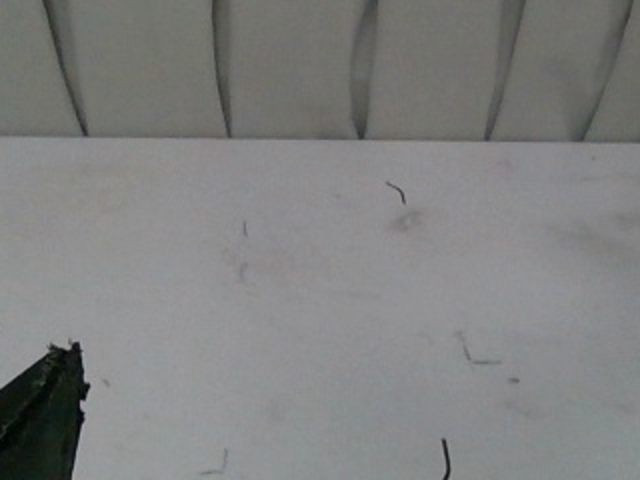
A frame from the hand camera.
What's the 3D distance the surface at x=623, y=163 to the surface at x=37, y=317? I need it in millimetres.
479 millimetres.
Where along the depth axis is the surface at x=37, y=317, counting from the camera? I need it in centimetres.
50.1 centimetres.
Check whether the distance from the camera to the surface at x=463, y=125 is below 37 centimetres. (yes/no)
No.
